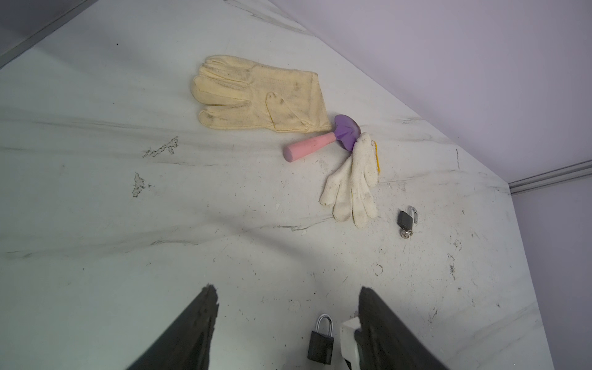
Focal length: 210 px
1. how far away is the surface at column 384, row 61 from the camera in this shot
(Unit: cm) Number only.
53.2
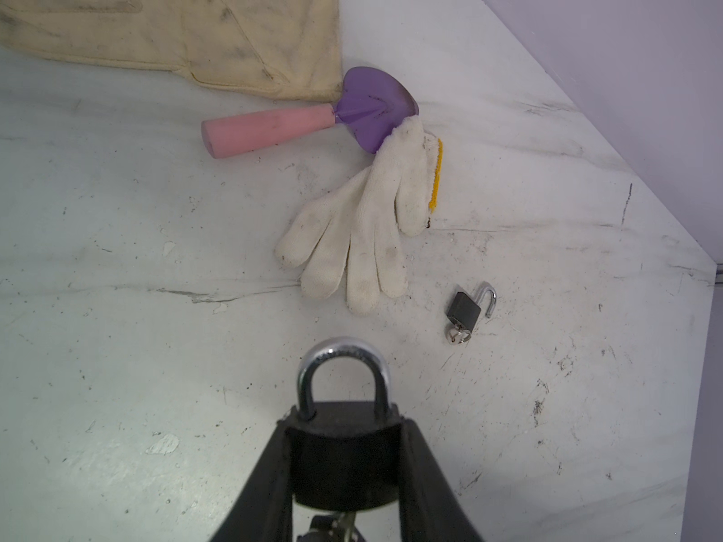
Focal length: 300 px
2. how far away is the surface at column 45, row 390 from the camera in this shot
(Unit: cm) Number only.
18.3
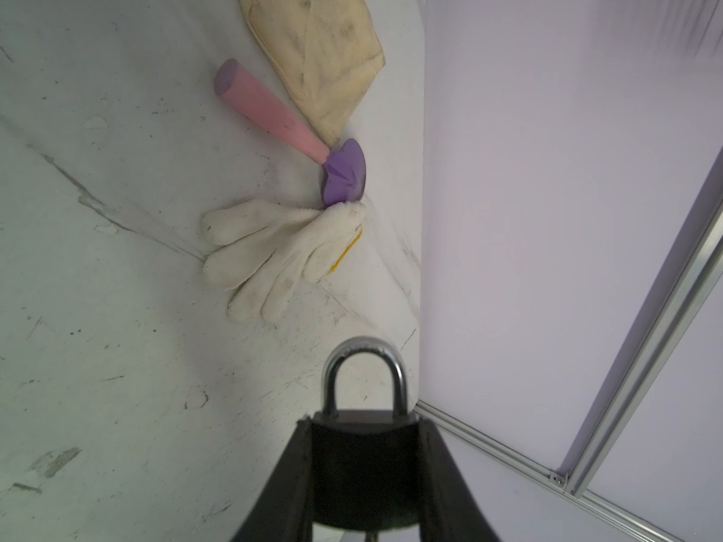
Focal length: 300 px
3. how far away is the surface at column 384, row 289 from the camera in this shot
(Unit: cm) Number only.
51.6
